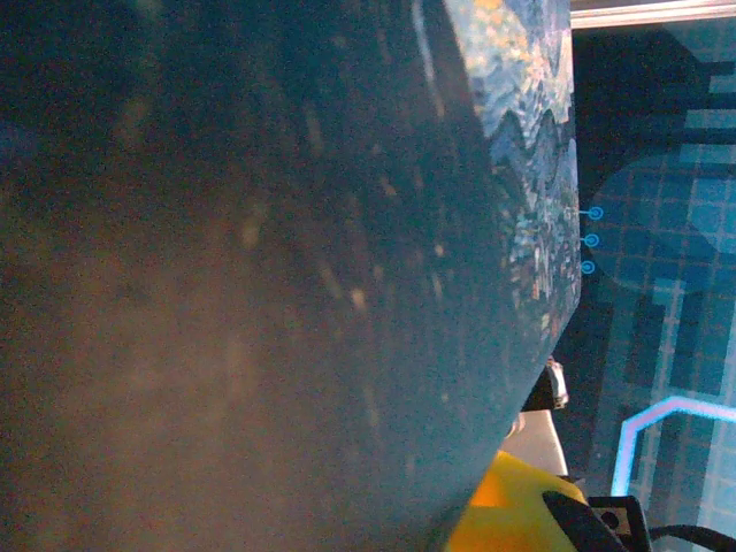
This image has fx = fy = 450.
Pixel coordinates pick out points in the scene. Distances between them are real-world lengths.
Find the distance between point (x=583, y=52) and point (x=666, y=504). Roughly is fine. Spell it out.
sixty centimetres
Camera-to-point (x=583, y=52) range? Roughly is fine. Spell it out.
sixty-one centimetres
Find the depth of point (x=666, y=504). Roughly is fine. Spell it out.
fifty-six centimetres
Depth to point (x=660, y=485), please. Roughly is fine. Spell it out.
fifty-six centimetres
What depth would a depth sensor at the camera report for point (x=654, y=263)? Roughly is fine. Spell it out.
fifty-seven centimetres
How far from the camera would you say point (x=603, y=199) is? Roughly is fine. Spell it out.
sixty centimetres
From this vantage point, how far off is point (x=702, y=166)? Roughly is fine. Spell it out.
fifty-five centimetres
